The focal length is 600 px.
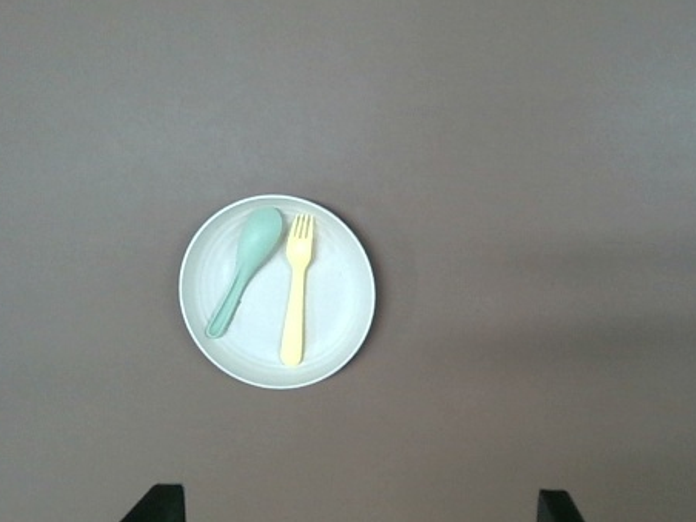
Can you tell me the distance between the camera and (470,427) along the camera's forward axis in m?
0.628

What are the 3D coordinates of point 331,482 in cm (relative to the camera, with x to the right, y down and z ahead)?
(-1.8, 24.7, 65.2)

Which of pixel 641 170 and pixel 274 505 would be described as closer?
pixel 641 170

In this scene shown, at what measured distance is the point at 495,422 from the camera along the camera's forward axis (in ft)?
2.047

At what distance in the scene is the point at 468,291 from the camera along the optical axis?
61.3cm

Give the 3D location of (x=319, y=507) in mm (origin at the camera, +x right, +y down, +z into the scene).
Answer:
(-32, 276, 657)

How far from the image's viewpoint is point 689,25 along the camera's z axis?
1.842 feet

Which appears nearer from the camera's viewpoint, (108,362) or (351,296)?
(351,296)

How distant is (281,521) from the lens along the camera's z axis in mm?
664

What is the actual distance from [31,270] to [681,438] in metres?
0.720

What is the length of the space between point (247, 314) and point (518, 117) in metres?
0.343

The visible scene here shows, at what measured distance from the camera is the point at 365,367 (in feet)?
2.081

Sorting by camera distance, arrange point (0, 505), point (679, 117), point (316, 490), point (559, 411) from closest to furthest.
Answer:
point (679, 117), point (559, 411), point (316, 490), point (0, 505)

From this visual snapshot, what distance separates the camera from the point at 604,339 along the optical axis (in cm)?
60.2

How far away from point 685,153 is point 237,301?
1.573ft

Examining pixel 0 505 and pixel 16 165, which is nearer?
pixel 16 165

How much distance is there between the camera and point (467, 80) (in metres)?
0.591

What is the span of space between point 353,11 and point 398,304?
0.293 meters

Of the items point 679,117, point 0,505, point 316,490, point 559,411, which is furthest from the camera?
point 0,505

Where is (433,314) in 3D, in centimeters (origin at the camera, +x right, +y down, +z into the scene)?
(9.0, 5.7, 62.0)

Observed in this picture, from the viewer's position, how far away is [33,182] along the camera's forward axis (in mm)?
651

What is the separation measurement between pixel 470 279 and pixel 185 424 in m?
0.349

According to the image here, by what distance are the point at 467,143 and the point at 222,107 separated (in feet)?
0.815
